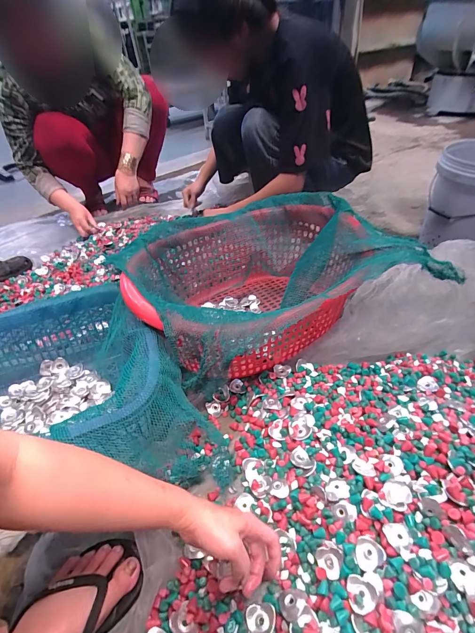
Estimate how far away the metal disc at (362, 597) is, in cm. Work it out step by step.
Edge pixels: (362, 577), (362, 615)
Real span ≈ 4.6 cm
Apparent span = 615 - 577 = 38 px
Focal length ≈ 320 px
Depth = focal length * real span / apparent span = 320 * 4.6 / 38 = 38.7 cm
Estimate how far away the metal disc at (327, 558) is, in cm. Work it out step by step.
Edge pixels: (329, 541), (329, 580)
Real span ≈ 5.2 cm
Apparent span = 580 - 541 = 39 px
Depth = focal length * real span / apparent span = 320 * 5.2 / 39 = 42.7 cm
